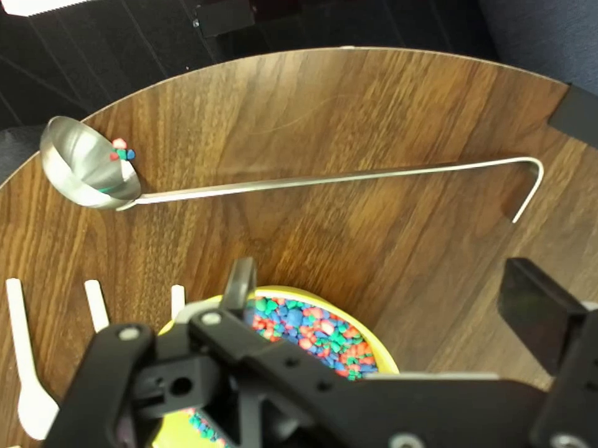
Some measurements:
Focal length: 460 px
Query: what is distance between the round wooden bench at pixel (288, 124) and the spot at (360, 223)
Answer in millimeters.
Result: 84 mm.
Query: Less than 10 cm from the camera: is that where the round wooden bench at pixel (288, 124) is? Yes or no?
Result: No.
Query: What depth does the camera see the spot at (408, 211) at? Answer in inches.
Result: 12.4 in.
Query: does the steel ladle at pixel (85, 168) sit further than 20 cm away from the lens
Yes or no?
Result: Yes.
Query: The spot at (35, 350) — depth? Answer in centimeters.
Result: 37.4 cm.
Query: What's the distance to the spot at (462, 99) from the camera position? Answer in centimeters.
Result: 28.7 cm.
